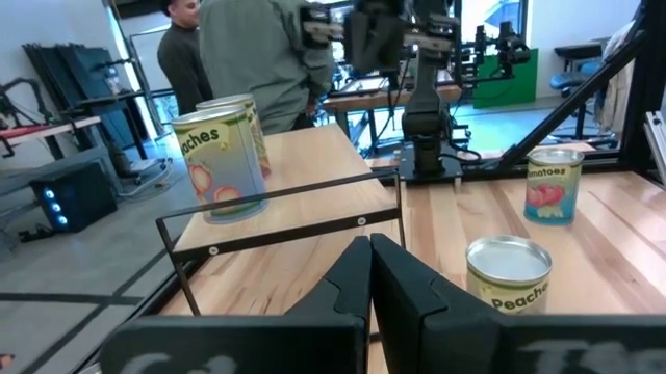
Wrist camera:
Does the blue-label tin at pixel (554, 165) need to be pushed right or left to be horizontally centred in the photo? left
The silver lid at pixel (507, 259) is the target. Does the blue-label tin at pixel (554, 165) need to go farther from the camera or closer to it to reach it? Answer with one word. closer
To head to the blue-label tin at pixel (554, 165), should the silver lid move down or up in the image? up
